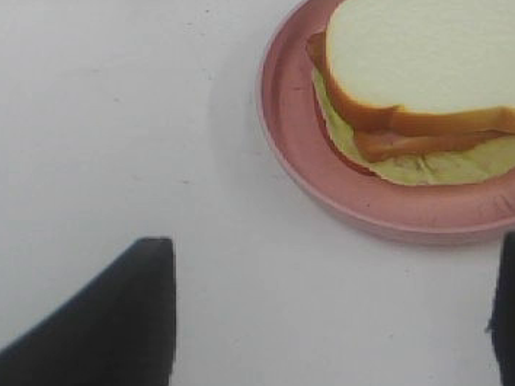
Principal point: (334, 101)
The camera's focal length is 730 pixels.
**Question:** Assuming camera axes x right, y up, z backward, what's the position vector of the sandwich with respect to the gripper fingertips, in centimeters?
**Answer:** 5.8, 3.7, -27.3

